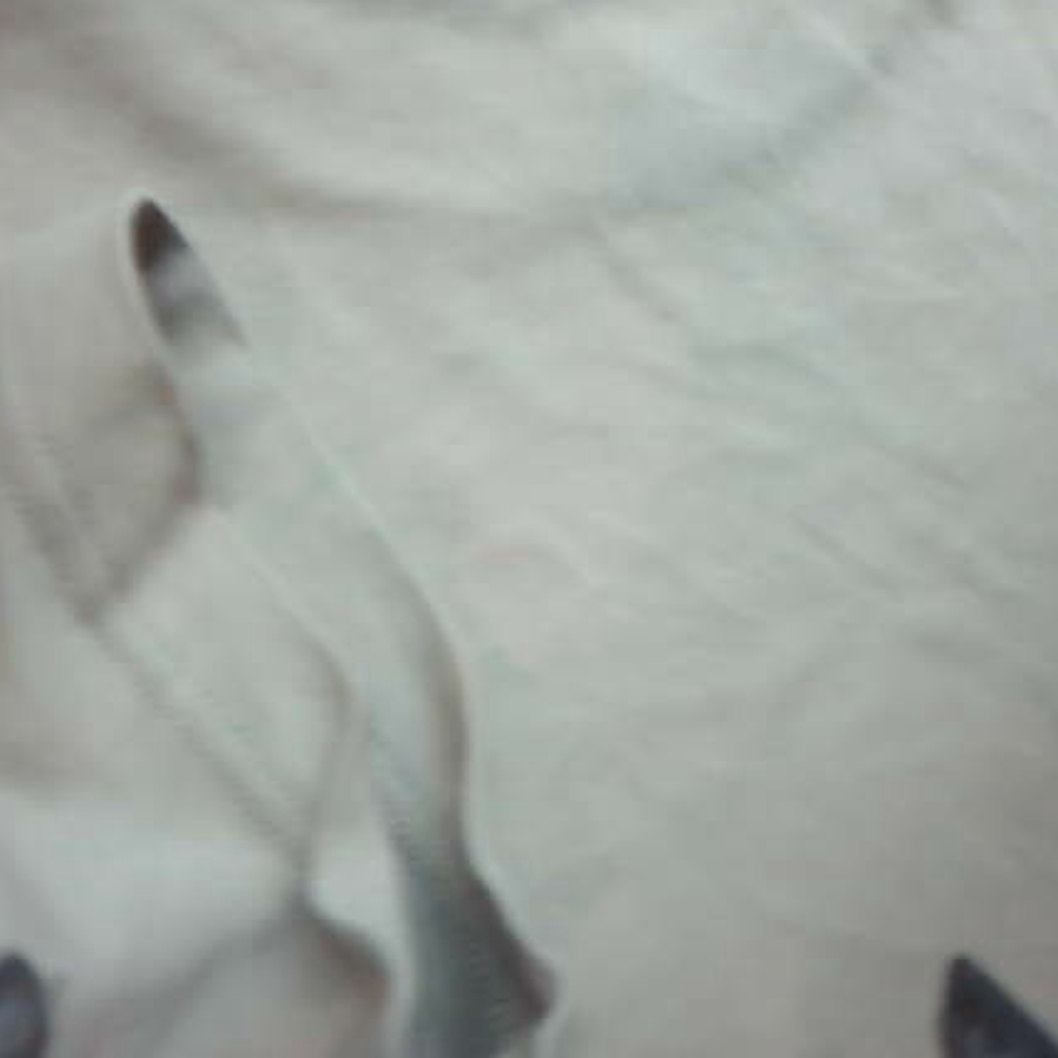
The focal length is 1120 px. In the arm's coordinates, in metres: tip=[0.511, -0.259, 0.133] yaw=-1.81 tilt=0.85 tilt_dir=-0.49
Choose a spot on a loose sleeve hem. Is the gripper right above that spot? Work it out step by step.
Loose sleeve hem: pixel (275, 594)
Going straight down, the gripper lands at: (375, 954)
Gap right in the picture ~ -0.020 m
Gap up in the picture ~ 0.052 m
Picture right, in the arm's axes = (cos(yaw), sin(yaw)) = (cos(-1.81), sin(-1.81)) = (-0.237, -0.972)
Picture up, in the arm's axes = (-sin(yaw), cos(yaw)) = (0.972, -0.237)
Move = gap right * picture right + gap up * picture up = -0.020 * (-0.237, -0.972) + 0.052 * (0.972, -0.237) = (0.055, 0.007) m
New position = tip + move = (0.511, -0.259) + (0.055, 0.007) = (0.566, -0.252) m
Distance to move = sqrt(0.055**2 + 0.007**2) = 0.055 m
Lined up (within 0.02 m)? 0.055 >= 0.02, so no
